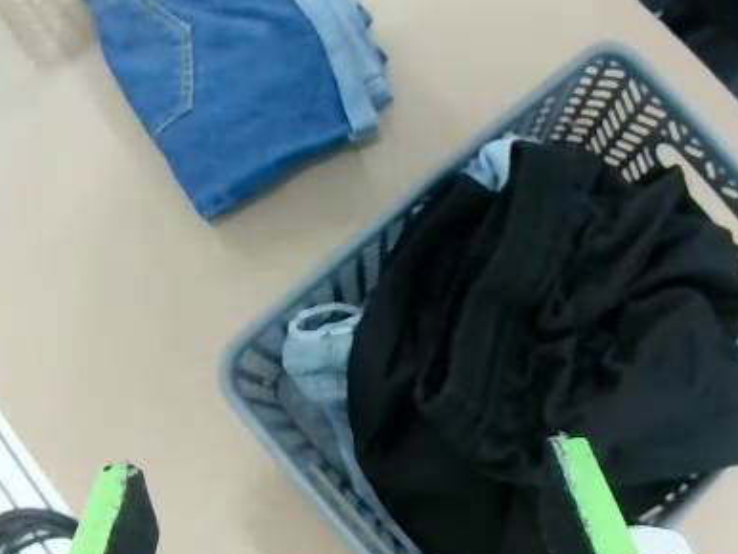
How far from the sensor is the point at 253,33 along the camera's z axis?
48.1 cm

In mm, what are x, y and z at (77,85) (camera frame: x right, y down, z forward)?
(-231, -152, 504)

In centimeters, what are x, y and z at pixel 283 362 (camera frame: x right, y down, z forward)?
(-4.8, 4.8, 39.0)

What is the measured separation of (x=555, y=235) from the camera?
33.9 cm

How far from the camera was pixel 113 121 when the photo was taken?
49.7 cm

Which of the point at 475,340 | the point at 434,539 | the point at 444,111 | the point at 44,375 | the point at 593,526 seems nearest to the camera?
the point at 593,526

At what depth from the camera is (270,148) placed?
0.45 meters

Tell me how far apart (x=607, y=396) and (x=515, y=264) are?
78mm

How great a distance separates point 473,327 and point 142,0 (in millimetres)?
349

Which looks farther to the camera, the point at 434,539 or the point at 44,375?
the point at 44,375

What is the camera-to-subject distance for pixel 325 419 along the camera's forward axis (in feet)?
1.44

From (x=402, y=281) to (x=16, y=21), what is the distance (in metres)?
0.42

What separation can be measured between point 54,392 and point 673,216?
16.46 inches

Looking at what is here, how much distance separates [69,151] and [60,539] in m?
0.34

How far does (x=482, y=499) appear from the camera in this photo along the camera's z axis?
35.8cm

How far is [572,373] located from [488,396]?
0.142ft

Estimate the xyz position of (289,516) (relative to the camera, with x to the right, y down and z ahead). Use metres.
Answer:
(-0.053, 0.158, 0.438)

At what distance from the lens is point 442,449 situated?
37.2 cm

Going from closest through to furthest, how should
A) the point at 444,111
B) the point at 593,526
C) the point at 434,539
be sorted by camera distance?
the point at 593,526
the point at 434,539
the point at 444,111

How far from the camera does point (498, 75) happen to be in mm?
512

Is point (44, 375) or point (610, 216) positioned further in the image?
point (44, 375)

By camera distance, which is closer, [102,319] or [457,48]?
[102,319]

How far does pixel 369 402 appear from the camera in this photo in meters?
0.37
